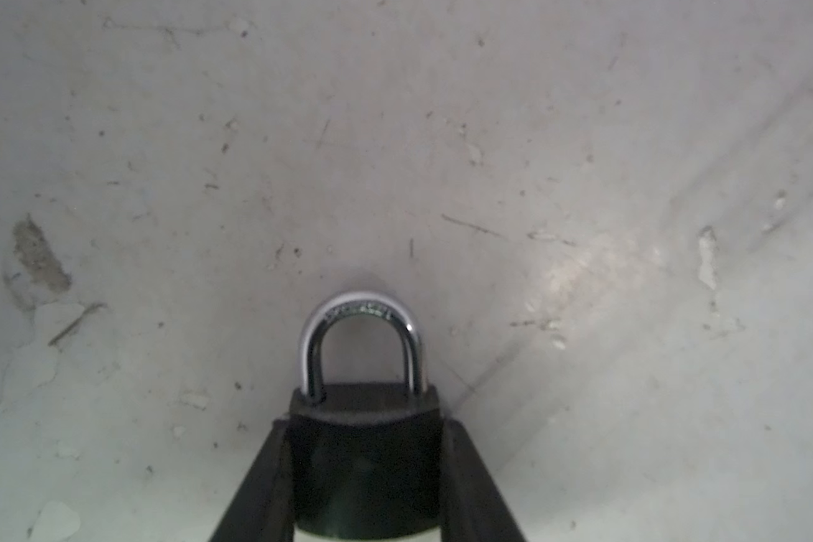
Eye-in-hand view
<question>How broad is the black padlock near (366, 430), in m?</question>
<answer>0.032</answer>
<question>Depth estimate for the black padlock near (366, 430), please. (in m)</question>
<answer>0.085</answer>
